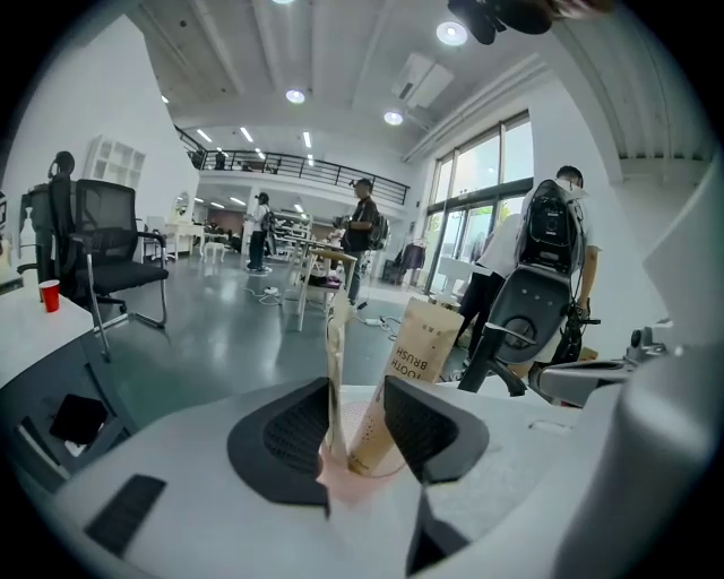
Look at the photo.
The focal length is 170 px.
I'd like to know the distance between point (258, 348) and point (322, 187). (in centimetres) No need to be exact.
534 cm

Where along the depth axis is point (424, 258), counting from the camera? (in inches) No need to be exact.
182 in

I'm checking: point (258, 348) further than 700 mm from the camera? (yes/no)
yes

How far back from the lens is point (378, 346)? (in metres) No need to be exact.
1.43 m

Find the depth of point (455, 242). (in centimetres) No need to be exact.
367 cm

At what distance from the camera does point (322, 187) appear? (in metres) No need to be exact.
4.87 m

